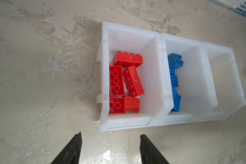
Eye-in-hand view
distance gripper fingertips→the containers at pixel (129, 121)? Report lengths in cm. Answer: 9.9 cm
